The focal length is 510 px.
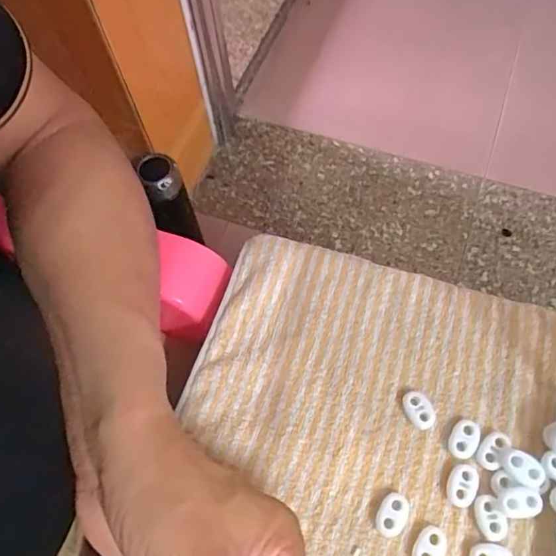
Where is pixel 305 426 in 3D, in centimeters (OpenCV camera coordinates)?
(1.6, 8.7, 29.7)

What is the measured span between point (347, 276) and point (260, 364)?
8.3 cm

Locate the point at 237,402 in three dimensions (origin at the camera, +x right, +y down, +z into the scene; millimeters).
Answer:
(-24, 75, 306)

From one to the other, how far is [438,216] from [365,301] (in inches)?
26.70

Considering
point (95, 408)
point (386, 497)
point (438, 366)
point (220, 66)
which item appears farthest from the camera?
point (220, 66)

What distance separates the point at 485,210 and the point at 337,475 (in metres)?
0.806

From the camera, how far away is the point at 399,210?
3.146ft

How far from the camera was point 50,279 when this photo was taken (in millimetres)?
287

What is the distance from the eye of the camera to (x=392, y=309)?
0.328 metres

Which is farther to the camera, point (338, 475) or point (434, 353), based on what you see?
point (434, 353)

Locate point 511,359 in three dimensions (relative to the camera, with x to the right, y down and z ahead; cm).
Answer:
(14.3, 5.0, 30.7)

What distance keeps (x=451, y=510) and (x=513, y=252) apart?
2.468ft

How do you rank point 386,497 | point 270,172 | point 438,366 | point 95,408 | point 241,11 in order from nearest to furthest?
1. point 95,408
2. point 386,497
3. point 438,366
4. point 270,172
5. point 241,11

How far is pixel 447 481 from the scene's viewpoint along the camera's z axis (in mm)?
279

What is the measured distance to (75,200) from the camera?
1.011 ft

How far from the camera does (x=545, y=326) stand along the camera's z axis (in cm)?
31.3

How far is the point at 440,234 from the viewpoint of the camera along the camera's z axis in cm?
94.6

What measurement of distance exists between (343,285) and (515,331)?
0.366ft

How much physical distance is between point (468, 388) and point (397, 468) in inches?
2.56

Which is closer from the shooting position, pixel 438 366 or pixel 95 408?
pixel 95 408

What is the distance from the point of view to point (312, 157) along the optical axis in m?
1.040

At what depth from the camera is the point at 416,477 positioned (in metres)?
0.282

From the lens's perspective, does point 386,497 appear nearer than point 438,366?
Yes
